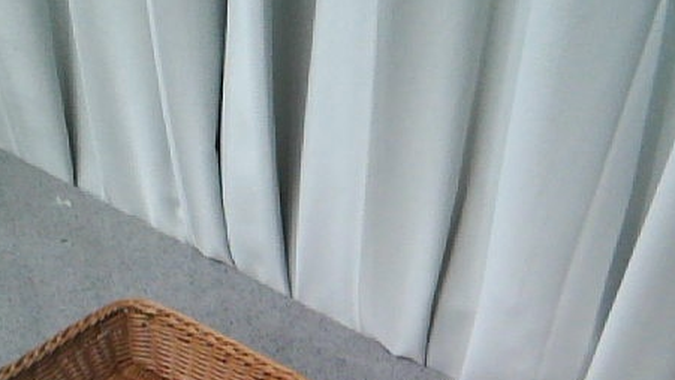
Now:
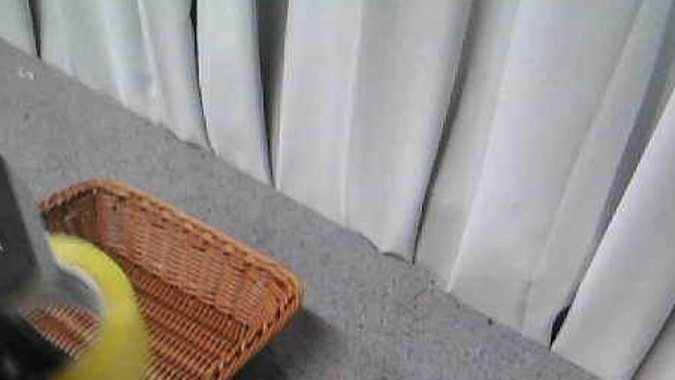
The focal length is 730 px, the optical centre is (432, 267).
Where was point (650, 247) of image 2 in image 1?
[645, 345]
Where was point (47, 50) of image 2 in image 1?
[83, 179]
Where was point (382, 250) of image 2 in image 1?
[394, 354]
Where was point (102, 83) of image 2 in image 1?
[134, 207]
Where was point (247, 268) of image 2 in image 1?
[266, 377]
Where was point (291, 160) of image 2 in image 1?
[307, 272]
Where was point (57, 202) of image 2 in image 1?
[91, 322]
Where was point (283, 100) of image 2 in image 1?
[299, 218]
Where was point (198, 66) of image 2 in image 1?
[222, 190]
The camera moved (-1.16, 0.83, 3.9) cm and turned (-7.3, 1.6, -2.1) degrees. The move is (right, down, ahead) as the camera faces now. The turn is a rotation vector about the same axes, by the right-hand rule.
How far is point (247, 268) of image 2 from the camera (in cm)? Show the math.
Same point in image 1: (266, 377)
Lens distortion: small
Without the rotation = (266, 377) rotated by (7.3, -1.6, 2.1) degrees = (244, 277)
Parallax in y = 277 - 268 = 9 px, too small to triangulate
Depth by eye ≈ 60.7 cm
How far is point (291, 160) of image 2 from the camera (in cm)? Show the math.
Same point in image 1: (307, 272)
Lens distortion: small
Without the rotation = (307, 272) rotated by (7.3, -1.6, 2.1) degrees = (286, 173)
Parallax in y = 173 - 160 = 13 px
Pixels from centre = 173 - 267 = -94 px
Depth = (focal length * move down - pixels from centre * move ahead) / parallax = (730 * 0.83 - (-94) * 3.9) / 13 = (605.9 - (-366.6)) / 13 = 972.5 / 13 = 74.8 cm
